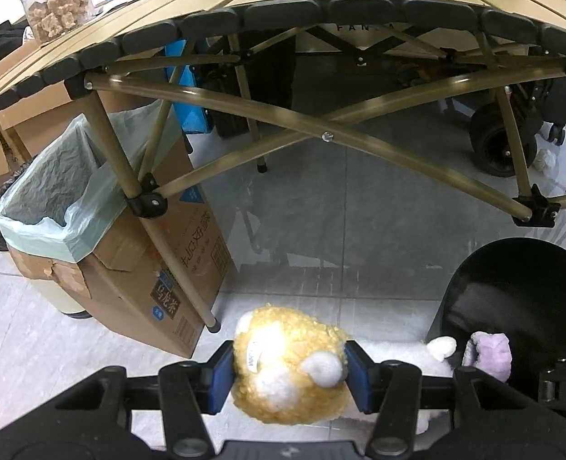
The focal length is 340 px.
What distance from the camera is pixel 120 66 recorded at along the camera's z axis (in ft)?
0.780

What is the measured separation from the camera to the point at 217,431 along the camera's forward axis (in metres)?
0.450

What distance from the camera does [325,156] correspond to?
84.7 centimetres

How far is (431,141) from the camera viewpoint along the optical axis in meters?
0.840

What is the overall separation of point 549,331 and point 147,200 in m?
0.485

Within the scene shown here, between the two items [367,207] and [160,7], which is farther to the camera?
[367,207]

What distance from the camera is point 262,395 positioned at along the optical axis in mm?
118

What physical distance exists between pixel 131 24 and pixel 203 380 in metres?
0.181

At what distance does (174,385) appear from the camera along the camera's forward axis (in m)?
0.083

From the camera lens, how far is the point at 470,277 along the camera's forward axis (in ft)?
0.988

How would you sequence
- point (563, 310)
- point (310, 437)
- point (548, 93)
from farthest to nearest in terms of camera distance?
point (548, 93) > point (310, 437) > point (563, 310)

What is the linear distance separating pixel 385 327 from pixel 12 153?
4.187 ft

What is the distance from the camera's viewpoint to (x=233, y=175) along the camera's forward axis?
2.786 ft

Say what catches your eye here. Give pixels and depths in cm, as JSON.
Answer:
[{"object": "fuzzy yellow-and-white plush toy", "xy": [289, 370], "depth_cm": 12.0}]

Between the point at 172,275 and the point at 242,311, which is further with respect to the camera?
the point at 242,311

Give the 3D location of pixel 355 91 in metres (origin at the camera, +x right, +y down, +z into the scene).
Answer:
(0.240, -0.476, 1.069)

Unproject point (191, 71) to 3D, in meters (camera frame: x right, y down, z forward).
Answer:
(-0.243, -0.426, 0.813)

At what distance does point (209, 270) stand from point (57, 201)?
0.949ft
